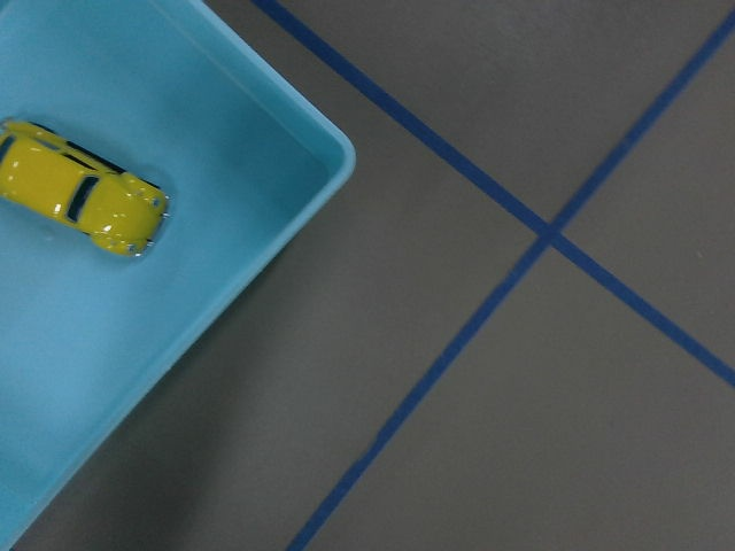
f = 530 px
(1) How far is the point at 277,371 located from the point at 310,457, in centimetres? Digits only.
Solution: 6.6
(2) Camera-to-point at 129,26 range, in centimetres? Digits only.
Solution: 33.4
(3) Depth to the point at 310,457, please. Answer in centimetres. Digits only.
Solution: 37.2
